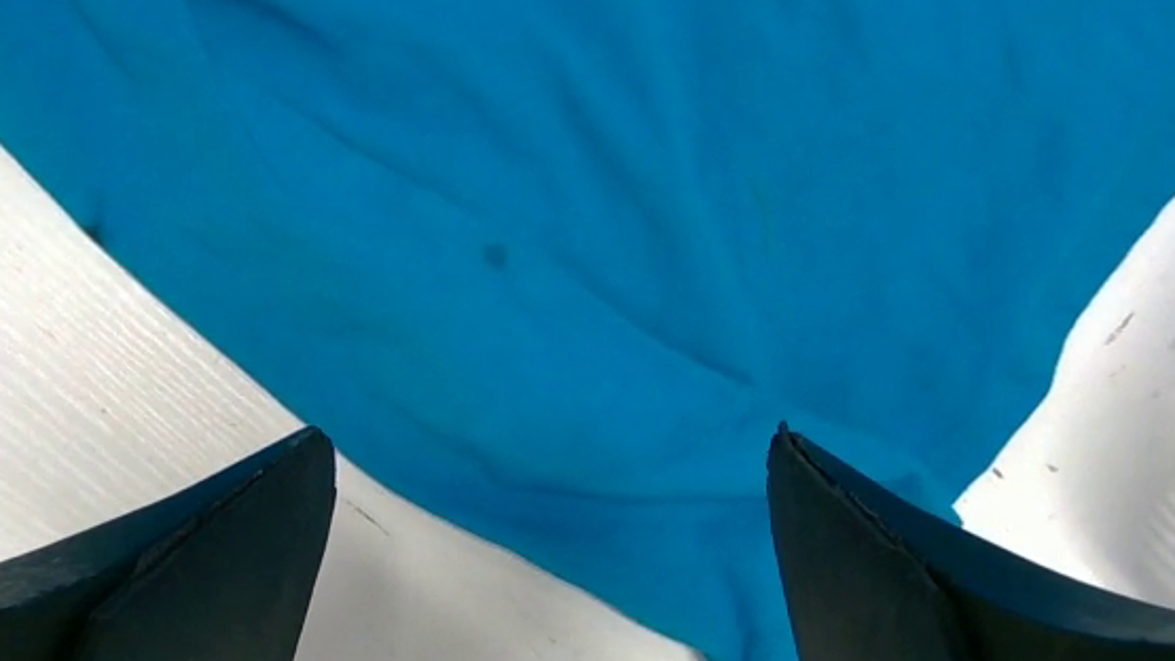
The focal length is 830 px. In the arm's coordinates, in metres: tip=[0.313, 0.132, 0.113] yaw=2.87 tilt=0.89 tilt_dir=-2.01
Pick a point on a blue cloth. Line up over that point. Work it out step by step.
Blue cloth: at (572, 164)
Spot straight below the gripper: (499, 411)
Gap right in the picture ≈ 0.020 m
Gap up in the picture ≈ 0.072 m
Picture right, in the arm's axes = (cos(yaw), sin(yaw)) = (cos(2.87), sin(2.87)) = (-0.963, 0.268)
Picture up, in the arm's axes = (-sin(yaw), cos(yaw)) = (-0.268, -0.963)
Move = gap right × picture right + gap up × picture up = 0.020 × (-0.963, 0.268) + 0.072 × (-0.268, -0.963) = (-0.039, -0.064) m
New position = tip + move = (0.313, 0.132) + (-0.039, -0.064) = (0.274, 0.068) m
Distance to move = √((-0.039)² + (-0.064)²) = 0.075 m
Lined up already (within 0.02 m)? 0.075 ≥ 0.02, so no
